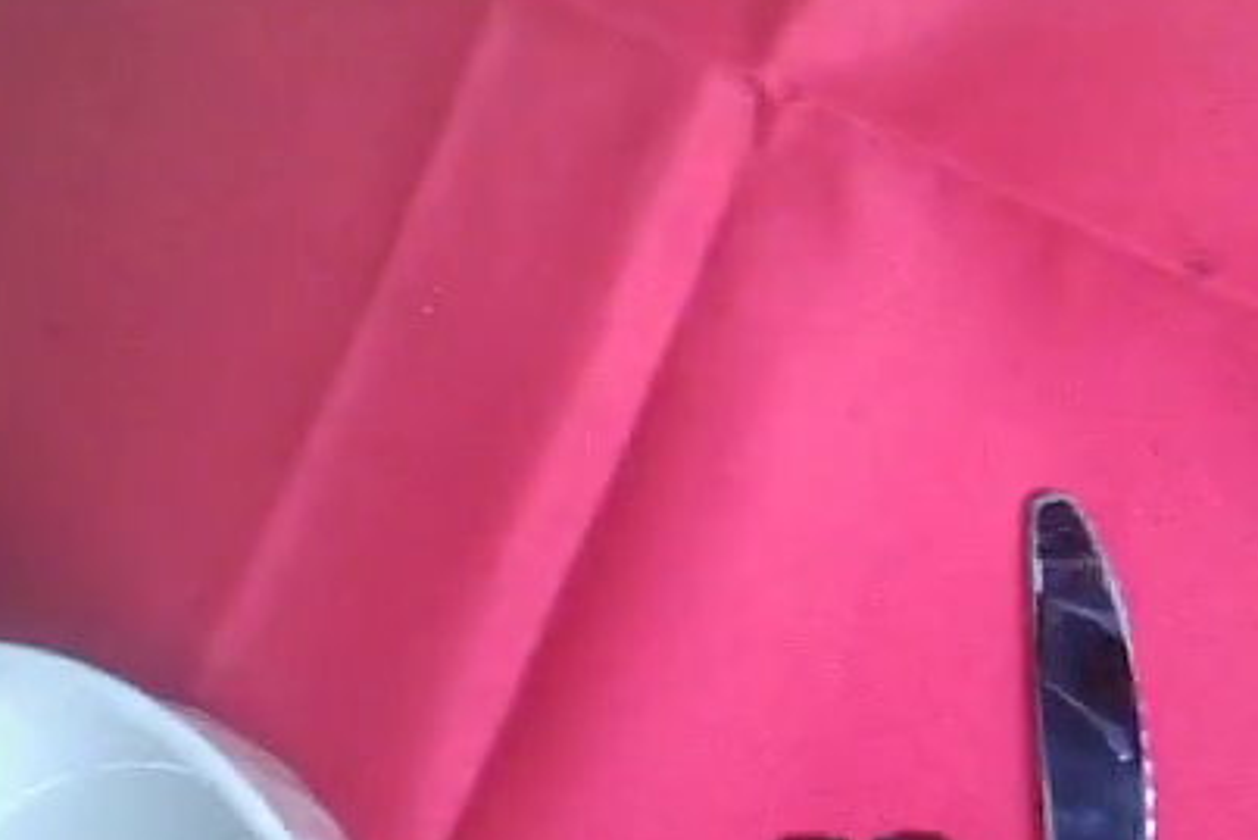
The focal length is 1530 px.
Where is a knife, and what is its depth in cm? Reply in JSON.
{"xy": [1097, 797], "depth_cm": 25.2}
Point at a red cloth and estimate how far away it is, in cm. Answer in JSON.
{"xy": [494, 307], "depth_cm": 26.7}
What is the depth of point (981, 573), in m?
0.254
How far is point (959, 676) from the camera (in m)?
0.256
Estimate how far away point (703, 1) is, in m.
0.259
